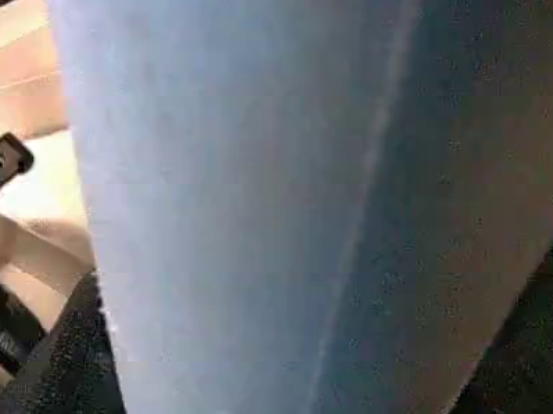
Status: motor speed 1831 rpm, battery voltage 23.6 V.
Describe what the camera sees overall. A smooth, blurry surface fills most of the view very close to the camera, pale blue-grey on the left and darker toward the right. At the left edge there is a bright beige area with some dark objects, and the lower corners are dark.
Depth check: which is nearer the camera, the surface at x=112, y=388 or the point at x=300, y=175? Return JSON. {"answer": "point at x=300, y=175"}
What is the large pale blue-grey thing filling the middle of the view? It is a smooth, blurry surface very close to the camera, but it's not clear what object it belongs to.
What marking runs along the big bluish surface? A faint, pale slanting line
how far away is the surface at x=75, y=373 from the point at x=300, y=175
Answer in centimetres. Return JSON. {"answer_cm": 4.9}
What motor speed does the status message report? 1831 rpm
